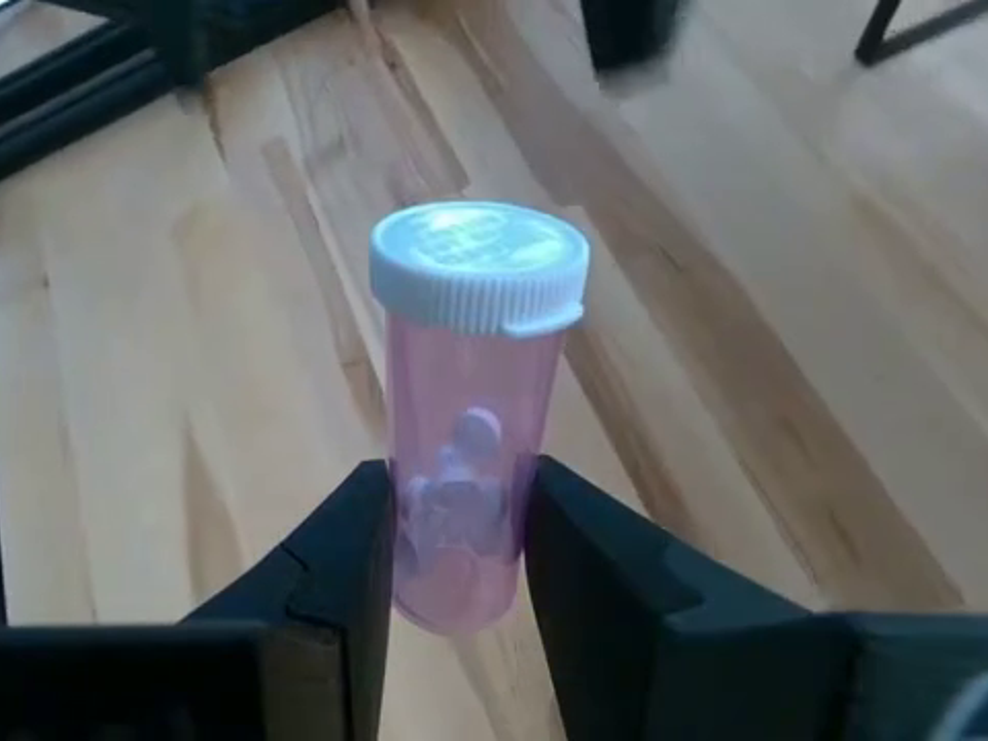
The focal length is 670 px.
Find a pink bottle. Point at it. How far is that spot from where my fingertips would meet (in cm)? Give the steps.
Where the fingertips would meet: at (460, 485), depth: about 10.9 cm
Pink bottle: at (478, 264), depth: about 8.0 cm
Ahead = object depth - fingertip depth = 8.0 - 10.9 = -2.9 cm
Right of the fingertips: about -0.1 cm
Down from the fingertips: about -3.1 cm
Straight-line distance = sqrt(ahead^2 + right^2 + down^2) = sqrt((-2.9)^2 + (-0.1)^2 + (-3.1)^2) = 4.2 cm
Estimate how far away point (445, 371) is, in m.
0.09
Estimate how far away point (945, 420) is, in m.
0.27
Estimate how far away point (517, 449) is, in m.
0.09
